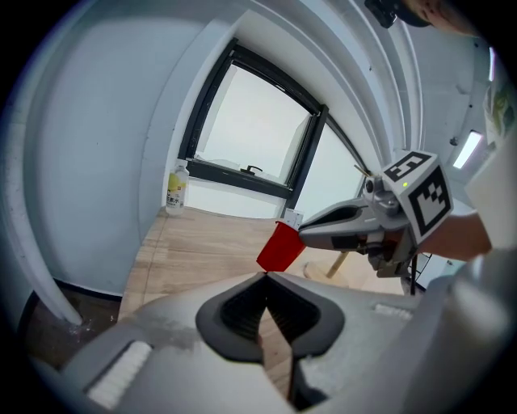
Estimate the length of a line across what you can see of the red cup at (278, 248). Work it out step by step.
True span ≈ 5.1 cm
Edges: (267, 242), (295, 258)
Apparent span = √((295 − 267)² + (258 − 242)²) = 32 px
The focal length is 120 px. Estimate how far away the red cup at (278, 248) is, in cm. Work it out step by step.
Depth = focal length × true span ÷ apparent span = 120 × 5.1 ÷ 32 = 19.1 cm
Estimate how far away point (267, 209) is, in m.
1.075
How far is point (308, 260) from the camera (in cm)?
39.7
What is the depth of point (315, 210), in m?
1.395
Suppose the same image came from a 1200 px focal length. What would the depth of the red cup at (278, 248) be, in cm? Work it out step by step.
Depth = focal length × true span ÷ apparent span = 1200 × 5.1 ÷ 32 = 191.2 cm
